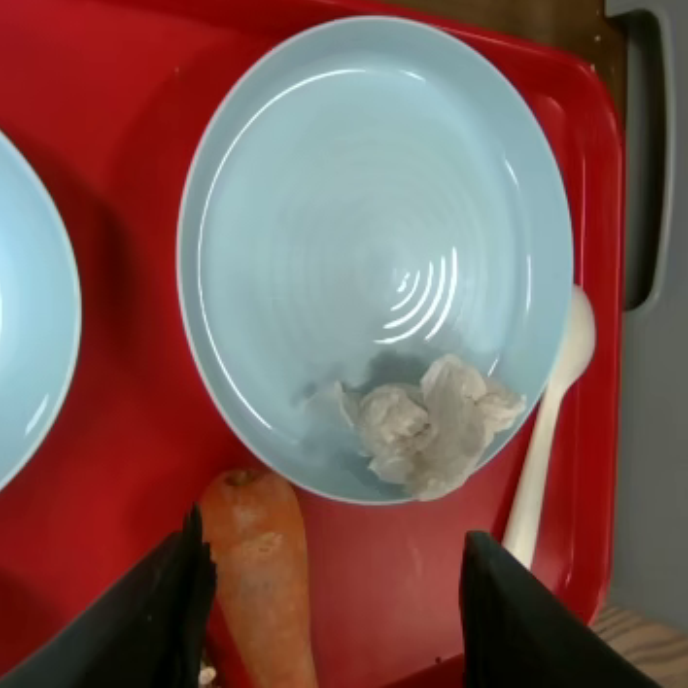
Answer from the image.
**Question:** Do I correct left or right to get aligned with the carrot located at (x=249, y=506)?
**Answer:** Left

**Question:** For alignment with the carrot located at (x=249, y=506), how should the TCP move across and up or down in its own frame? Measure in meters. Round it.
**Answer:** 0.03 meters left and 0.07 meters down

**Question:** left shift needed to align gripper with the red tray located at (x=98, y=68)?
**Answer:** Yep

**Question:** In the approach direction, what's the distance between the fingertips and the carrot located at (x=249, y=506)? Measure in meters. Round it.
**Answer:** 0.09 meters

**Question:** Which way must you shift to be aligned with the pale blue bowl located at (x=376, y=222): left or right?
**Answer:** Right

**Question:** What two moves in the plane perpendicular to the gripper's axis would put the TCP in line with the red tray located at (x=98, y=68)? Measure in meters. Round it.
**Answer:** 0.08 meters left and 0.06 meters up

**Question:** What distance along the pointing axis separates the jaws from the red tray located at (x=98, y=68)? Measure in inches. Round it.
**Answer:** 6 inches

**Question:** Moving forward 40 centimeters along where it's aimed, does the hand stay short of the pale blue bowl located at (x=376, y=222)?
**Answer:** Nope

